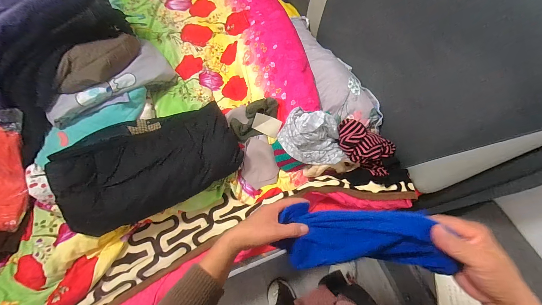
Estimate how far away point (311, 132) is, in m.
0.716
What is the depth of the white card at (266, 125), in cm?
90.7
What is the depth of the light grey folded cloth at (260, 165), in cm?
90.1
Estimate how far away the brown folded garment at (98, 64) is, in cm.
86.5
